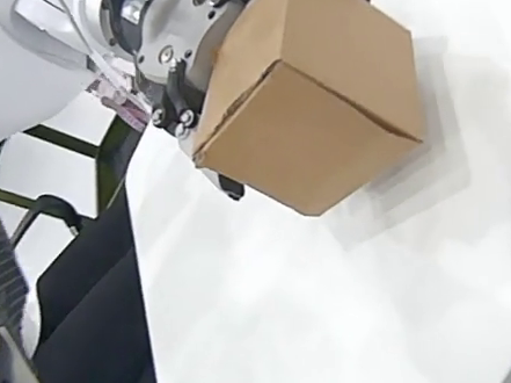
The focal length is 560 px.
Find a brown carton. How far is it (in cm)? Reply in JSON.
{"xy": [314, 108], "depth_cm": 24.5}
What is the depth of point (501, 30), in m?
0.285
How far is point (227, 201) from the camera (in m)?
0.477
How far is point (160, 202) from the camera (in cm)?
60.8
